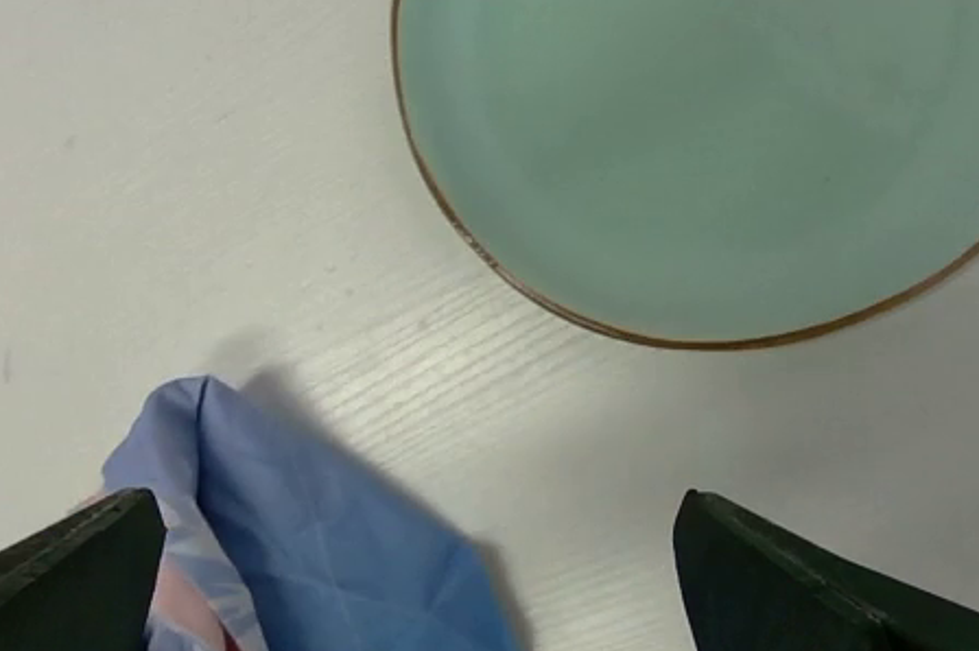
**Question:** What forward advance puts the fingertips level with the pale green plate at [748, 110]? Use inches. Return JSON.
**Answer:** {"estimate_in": 6.0}

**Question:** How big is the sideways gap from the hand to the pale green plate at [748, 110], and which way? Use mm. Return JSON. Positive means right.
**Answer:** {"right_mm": 101}

